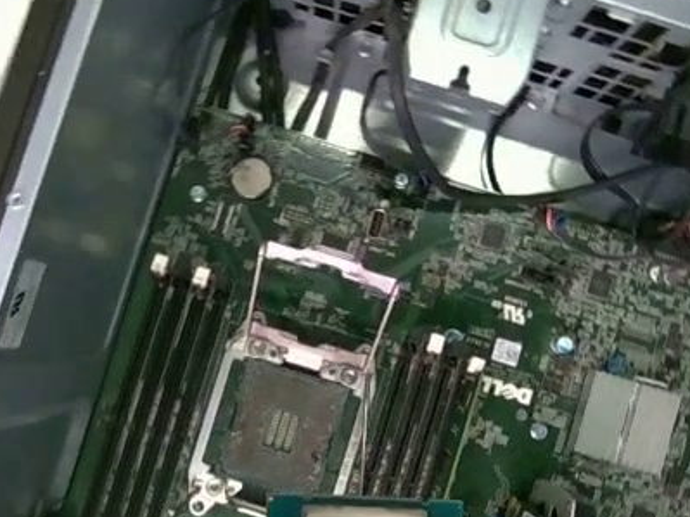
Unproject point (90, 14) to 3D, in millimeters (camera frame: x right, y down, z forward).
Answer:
(-72, -69, 197)

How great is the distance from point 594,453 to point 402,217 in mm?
147

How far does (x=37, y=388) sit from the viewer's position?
0.847 ft

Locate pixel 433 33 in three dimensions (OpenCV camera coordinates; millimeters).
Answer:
(34, -86, 272)

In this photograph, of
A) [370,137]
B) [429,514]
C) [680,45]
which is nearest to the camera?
[429,514]

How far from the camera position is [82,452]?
0.32 metres

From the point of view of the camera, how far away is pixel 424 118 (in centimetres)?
37.0

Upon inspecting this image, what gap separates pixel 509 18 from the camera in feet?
0.90

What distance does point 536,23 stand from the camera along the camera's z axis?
0.902 ft

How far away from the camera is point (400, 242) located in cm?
34.5

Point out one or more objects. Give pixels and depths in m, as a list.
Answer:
- socket [277, 426]: 0.327 m

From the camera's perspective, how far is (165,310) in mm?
332

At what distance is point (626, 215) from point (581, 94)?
66 millimetres

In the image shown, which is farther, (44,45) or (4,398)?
(4,398)

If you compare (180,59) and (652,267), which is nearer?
(180,59)

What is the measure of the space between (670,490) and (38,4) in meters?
0.34

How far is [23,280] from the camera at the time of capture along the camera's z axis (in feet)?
0.72

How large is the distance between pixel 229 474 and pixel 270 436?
0.089ft
